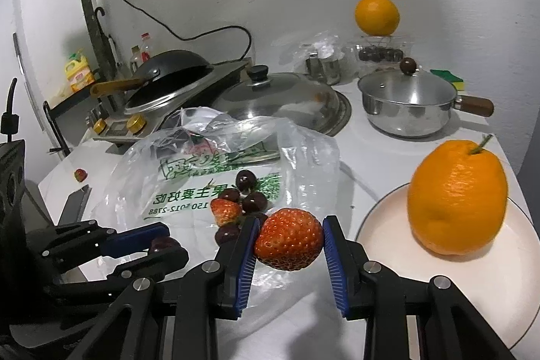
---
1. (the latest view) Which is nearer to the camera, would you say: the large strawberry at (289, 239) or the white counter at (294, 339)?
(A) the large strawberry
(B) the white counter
(A) the large strawberry
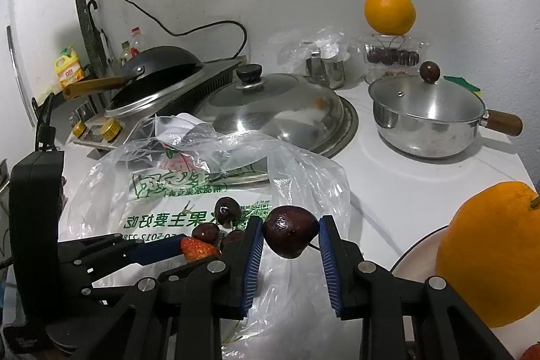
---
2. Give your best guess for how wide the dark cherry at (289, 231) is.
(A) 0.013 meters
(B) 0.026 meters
(B) 0.026 meters
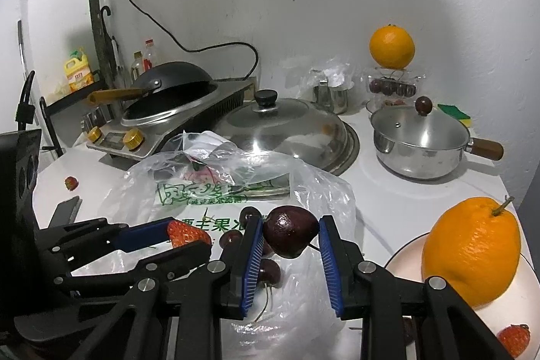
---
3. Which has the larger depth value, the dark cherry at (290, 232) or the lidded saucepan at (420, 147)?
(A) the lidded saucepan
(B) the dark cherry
(A) the lidded saucepan
